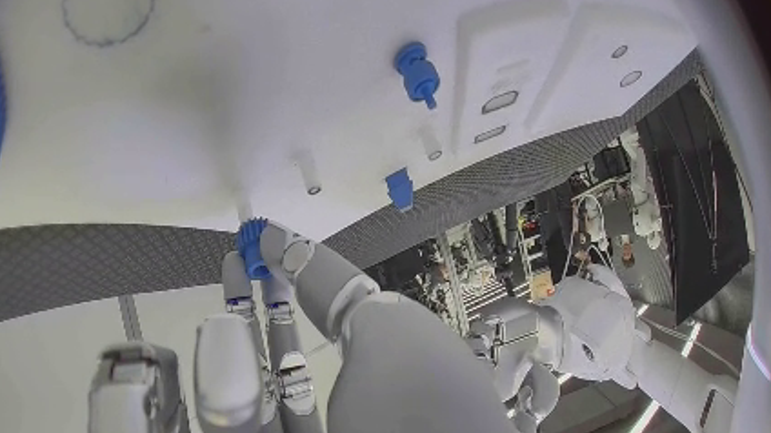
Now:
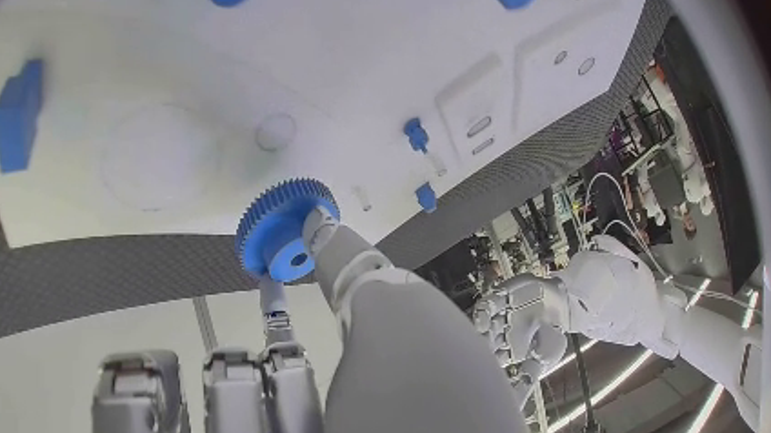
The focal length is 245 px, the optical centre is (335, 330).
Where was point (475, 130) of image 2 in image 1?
[493, 105]
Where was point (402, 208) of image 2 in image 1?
[364, 198]
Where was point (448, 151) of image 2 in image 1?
[447, 126]
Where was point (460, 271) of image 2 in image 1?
[408, 272]
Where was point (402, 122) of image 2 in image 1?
[399, 44]
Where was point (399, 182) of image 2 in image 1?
[367, 158]
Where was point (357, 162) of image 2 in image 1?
[304, 102]
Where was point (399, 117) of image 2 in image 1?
[396, 29]
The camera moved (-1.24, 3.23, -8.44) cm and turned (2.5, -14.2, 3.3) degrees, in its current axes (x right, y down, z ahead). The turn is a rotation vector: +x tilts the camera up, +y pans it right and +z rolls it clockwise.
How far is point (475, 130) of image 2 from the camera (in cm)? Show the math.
Same point in image 1: (493, 105)
Lens distortion: too large to triangulate
Estimated depth ≈ 16.5 cm
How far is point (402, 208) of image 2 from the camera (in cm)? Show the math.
Same point in image 1: (364, 198)
Lens distortion: too large to triangulate
Estimated depth ≈ 28.6 cm
